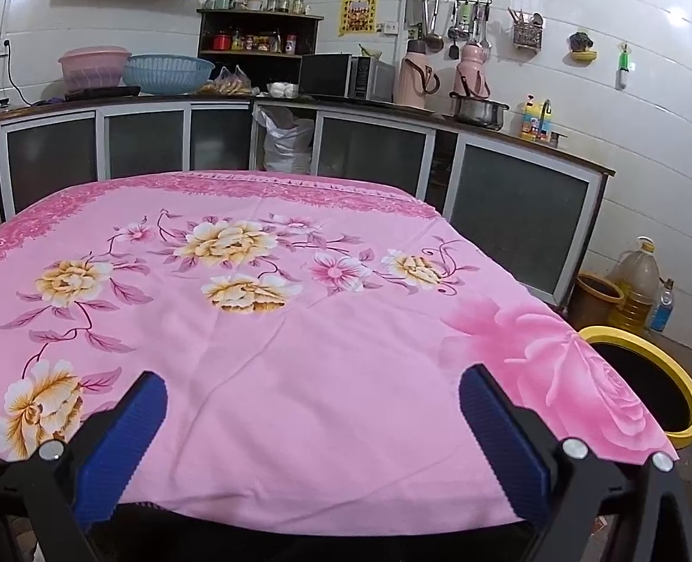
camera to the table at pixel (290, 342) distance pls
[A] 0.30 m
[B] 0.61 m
A
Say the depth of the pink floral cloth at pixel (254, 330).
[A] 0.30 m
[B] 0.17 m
A
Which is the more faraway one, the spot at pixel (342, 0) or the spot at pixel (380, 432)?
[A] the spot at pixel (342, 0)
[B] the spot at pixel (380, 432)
A
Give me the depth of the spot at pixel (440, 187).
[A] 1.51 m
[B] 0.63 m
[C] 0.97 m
A
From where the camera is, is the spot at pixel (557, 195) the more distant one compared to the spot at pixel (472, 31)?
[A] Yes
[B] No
B
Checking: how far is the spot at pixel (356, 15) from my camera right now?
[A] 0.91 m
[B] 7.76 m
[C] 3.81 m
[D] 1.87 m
D
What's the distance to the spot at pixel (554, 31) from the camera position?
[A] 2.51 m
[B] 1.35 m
B
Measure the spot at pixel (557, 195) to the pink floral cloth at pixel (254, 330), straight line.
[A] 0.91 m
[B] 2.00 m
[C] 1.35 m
C
